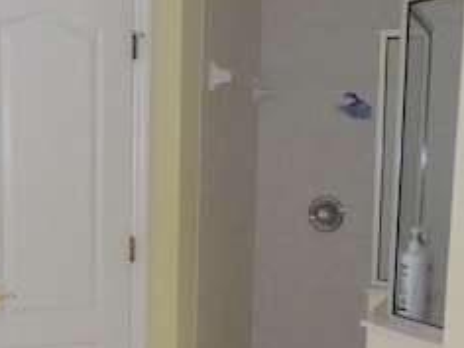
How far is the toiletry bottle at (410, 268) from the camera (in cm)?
276.8
